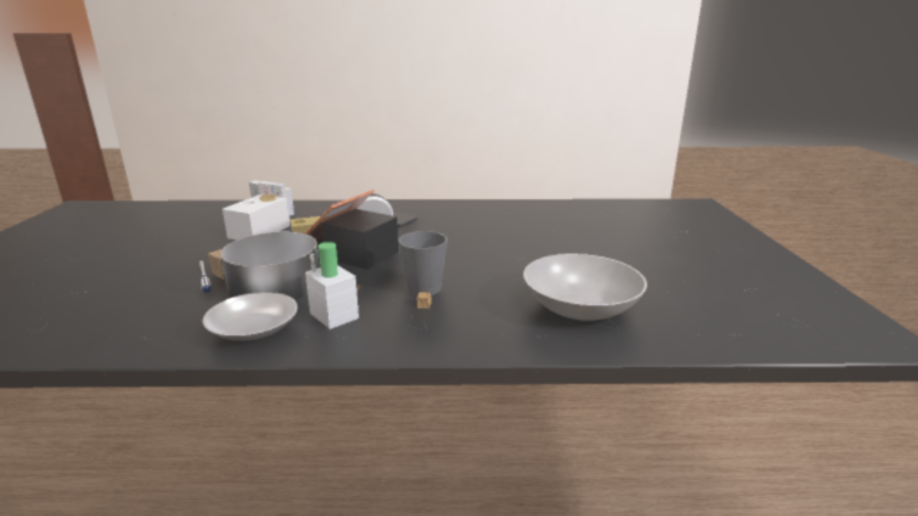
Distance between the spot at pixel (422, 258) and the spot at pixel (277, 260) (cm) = 30.5
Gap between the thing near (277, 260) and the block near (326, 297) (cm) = 5.6
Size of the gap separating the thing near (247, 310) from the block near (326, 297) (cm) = 2.0
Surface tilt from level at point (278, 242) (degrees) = 90
